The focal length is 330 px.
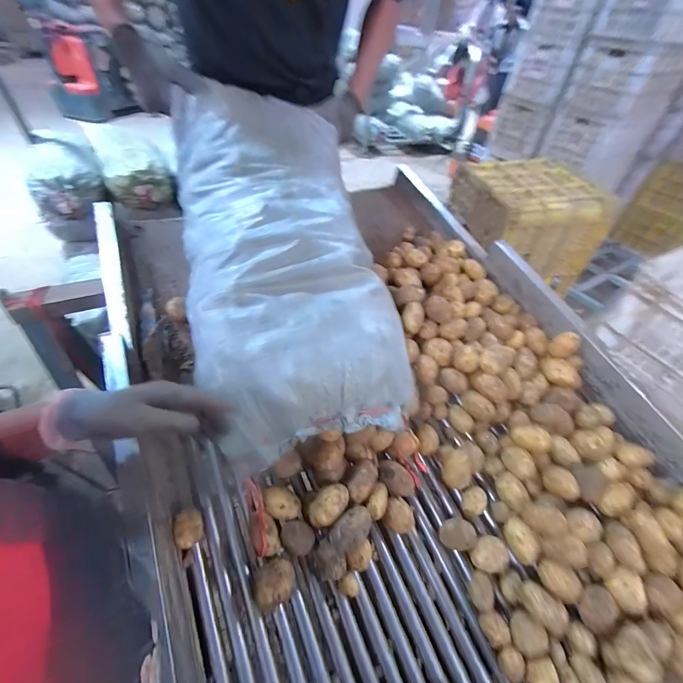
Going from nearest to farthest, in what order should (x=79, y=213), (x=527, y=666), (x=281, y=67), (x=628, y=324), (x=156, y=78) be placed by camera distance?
(x=527, y=666) < (x=628, y=324) < (x=156, y=78) < (x=281, y=67) < (x=79, y=213)

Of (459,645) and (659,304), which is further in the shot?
(659,304)

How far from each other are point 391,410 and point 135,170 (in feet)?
5.962

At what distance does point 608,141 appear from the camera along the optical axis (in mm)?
1584

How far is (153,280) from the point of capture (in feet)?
2.199

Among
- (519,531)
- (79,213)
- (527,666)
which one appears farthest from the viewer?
(79,213)

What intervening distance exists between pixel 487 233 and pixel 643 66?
137.4 cm

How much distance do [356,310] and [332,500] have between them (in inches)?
10.64

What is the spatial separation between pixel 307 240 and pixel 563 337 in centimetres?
49.5

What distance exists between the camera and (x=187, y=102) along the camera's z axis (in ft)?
1.870

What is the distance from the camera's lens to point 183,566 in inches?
17.37

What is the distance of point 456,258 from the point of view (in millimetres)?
757

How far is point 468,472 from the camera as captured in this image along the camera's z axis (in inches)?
20.92

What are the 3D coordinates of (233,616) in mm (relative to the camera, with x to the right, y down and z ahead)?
(-142, 360, 435)

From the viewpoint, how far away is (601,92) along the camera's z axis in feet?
5.297

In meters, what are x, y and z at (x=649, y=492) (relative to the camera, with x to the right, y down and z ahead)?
(0.475, 0.234, 0.514)

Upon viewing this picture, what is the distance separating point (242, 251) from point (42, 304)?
475 mm

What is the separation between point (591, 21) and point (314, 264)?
203.9cm

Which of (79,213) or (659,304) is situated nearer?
(659,304)

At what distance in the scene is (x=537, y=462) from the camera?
56.0 centimetres

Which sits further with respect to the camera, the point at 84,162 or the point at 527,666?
the point at 84,162

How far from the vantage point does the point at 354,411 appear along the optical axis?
1.577 feet

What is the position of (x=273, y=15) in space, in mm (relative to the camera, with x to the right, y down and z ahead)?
(-129, -616, 628)
